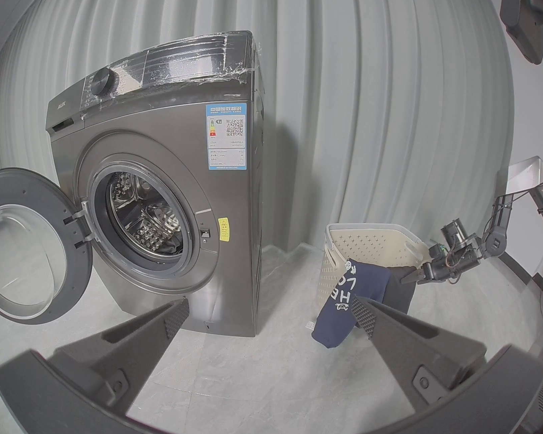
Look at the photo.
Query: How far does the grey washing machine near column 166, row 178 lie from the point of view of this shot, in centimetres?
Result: 30.5 centimetres
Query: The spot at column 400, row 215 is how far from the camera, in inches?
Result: 39.1 inches
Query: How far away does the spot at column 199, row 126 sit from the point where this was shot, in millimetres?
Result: 254 millimetres
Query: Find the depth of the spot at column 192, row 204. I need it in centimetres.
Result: 33.0 centimetres
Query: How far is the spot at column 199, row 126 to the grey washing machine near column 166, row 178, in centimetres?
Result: 12.4 centimetres
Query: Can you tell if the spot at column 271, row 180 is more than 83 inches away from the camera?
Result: no
